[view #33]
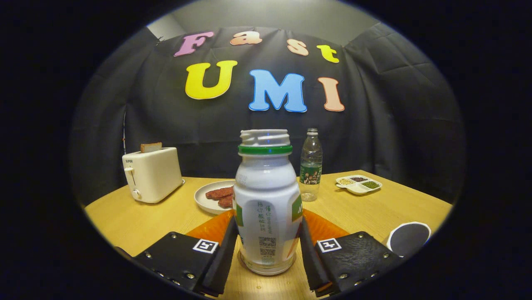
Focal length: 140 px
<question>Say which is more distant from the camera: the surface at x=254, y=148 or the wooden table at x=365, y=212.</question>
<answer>The wooden table at x=365, y=212</answer>
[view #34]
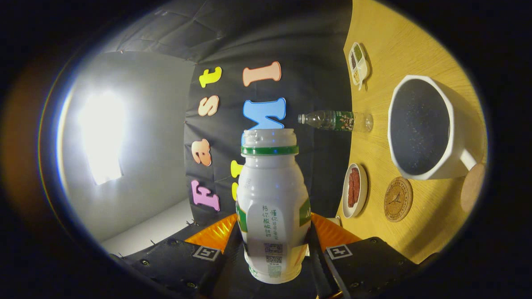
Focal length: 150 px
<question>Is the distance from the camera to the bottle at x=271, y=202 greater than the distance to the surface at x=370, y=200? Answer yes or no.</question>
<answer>No</answer>
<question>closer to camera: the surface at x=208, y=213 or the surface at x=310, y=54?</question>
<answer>The surface at x=310, y=54</answer>
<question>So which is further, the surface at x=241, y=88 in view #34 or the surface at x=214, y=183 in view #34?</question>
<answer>The surface at x=214, y=183 in view #34</answer>
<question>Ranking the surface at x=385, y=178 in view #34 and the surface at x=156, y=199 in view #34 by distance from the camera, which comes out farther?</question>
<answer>The surface at x=156, y=199 in view #34</answer>
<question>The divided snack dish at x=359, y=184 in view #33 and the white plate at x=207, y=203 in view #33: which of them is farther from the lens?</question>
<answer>The divided snack dish</answer>
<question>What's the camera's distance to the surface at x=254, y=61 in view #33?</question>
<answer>63.3 centimetres</answer>
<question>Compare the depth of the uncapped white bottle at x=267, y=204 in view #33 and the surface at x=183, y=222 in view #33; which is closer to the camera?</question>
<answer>The uncapped white bottle at x=267, y=204 in view #33</answer>
